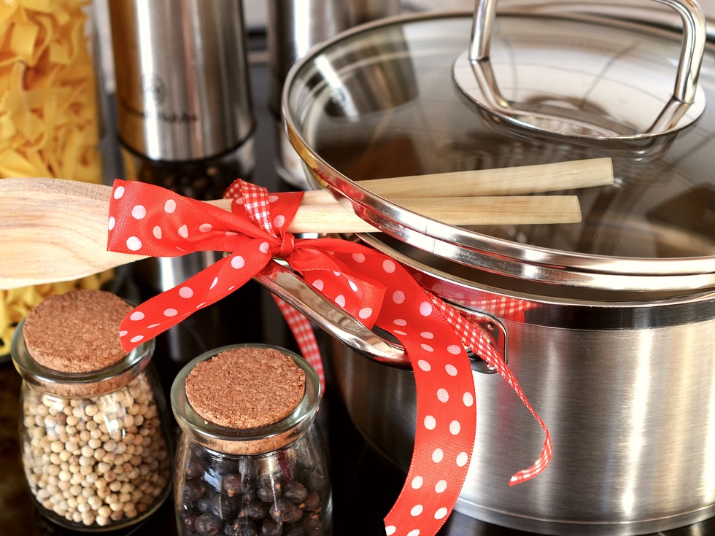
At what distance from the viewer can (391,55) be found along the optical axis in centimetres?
56

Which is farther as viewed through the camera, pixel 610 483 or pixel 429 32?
pixel 429 32

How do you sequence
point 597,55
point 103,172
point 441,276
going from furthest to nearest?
point 103,172 → point 597,55 → point 441,276

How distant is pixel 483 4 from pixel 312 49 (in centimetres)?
10

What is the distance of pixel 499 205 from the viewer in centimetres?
42

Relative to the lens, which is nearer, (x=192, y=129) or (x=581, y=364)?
(x=581, y=364)

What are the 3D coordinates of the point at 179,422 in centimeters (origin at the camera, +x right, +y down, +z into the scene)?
(-8, 7, 43)

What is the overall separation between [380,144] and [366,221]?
67 millimetres

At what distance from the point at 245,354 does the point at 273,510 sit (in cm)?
7

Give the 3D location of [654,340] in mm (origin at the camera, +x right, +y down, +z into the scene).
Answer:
(125, 31, 408)

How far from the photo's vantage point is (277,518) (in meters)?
0.44

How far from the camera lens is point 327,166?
17.2 inches

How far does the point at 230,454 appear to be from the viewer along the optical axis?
0.43 m

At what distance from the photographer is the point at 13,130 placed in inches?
21.1

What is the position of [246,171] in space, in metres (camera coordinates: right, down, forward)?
(-0.08, -0.07, 0.66)

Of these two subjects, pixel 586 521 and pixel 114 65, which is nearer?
pixel 586 521

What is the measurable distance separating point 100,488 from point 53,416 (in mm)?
44

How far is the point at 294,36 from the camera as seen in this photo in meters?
0.67

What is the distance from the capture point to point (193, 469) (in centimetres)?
45

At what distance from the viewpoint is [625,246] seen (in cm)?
41

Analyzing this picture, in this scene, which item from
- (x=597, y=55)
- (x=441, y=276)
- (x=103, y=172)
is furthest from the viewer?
(x=103, y=172)

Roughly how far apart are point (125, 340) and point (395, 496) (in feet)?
0.58

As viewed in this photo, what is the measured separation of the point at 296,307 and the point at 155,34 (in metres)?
0.22
